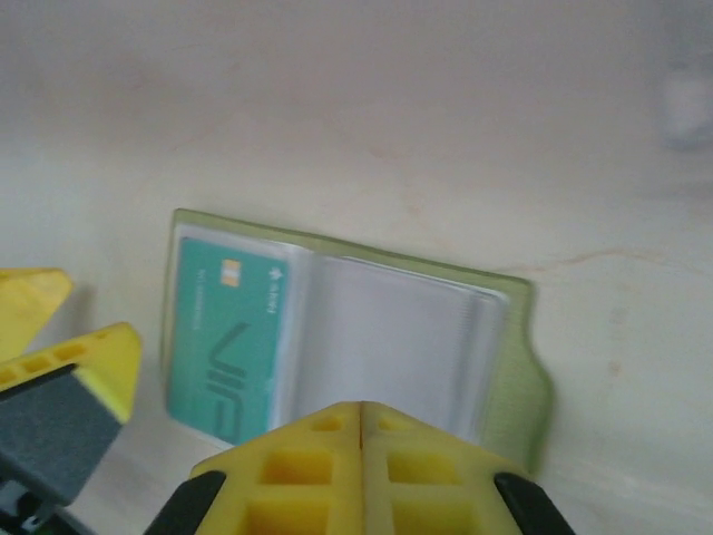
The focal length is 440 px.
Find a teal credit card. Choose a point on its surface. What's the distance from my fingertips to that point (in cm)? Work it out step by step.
Where the fingertips would meet: at (360, 424), depth: about 9.4 cm
Teal credit card: at (231, 290), depth: about 18.3 cm
Forward = object depth - fingertip depth = 18.3 - 9.4 = 8.9 cm
Right of the fingertips: about -5.3 cm
Down from the fingertips: about -2.4 cm
Total distance = sqrt(forward^2 + right^2 + down^2) = sqrt(8.9^2 + (-5.3)^2 + (-2.4)^2) = 10.6 cm
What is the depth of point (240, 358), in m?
0.185
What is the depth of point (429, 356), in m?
0.156
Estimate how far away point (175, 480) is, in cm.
24.2
